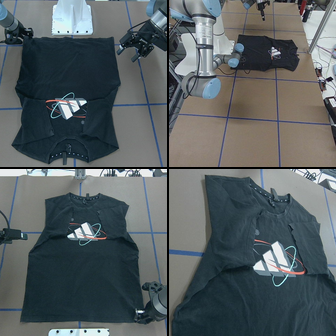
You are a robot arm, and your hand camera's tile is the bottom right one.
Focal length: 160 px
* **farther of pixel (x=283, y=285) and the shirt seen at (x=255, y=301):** pixel (x=283, y=285)
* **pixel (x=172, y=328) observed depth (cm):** 29.5
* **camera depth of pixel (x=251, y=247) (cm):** 45.4
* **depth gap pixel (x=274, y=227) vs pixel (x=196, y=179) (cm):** 11.6
